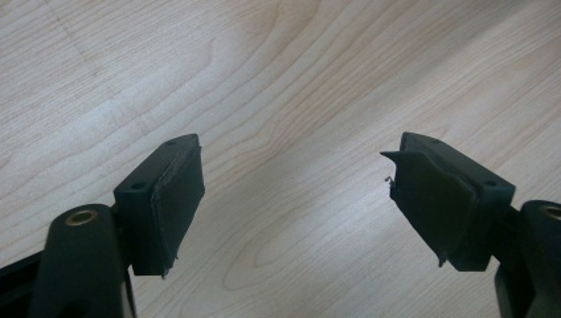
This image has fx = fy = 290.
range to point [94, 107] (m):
0.170
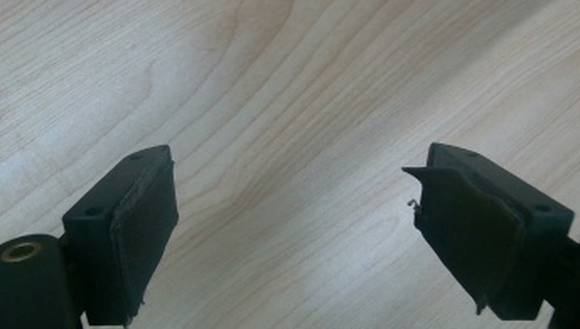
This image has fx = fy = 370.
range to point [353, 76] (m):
0.190
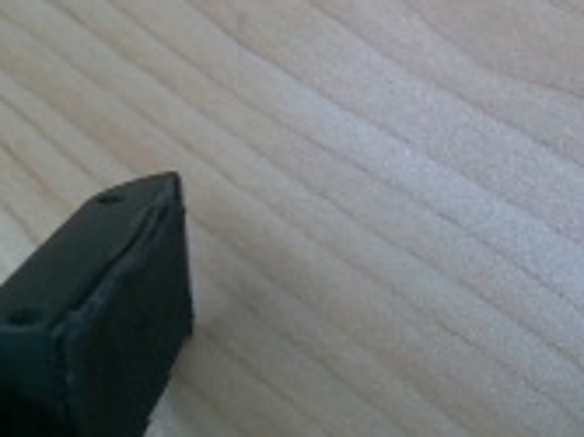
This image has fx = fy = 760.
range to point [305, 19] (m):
0.129
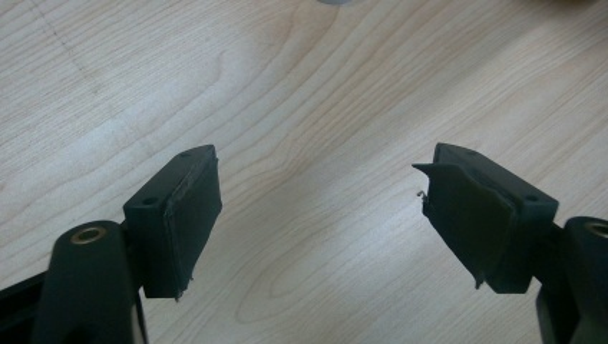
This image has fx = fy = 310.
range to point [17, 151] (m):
0.165
